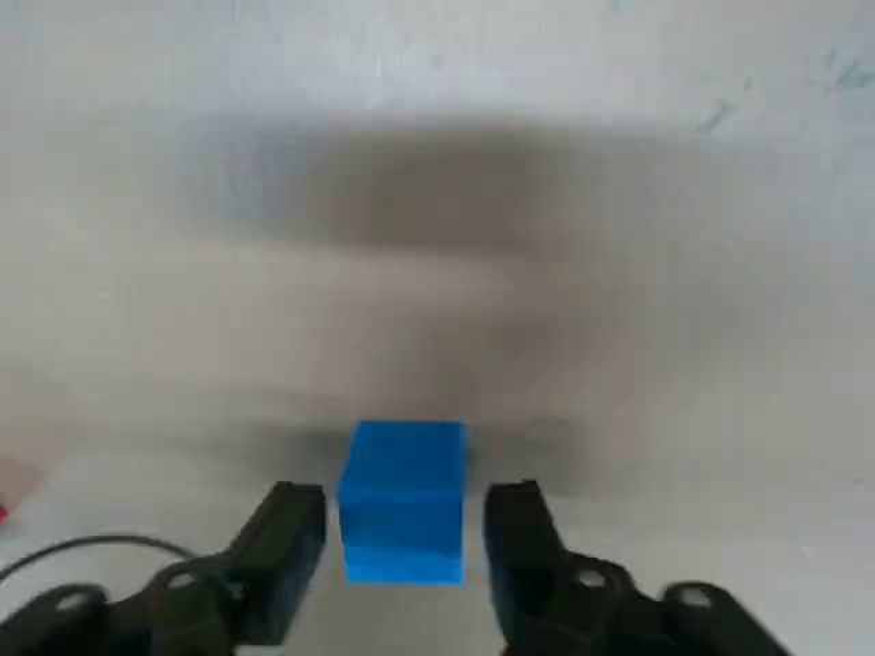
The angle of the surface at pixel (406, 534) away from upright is 87°.
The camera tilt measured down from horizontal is 67°.
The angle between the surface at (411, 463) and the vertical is 2°.
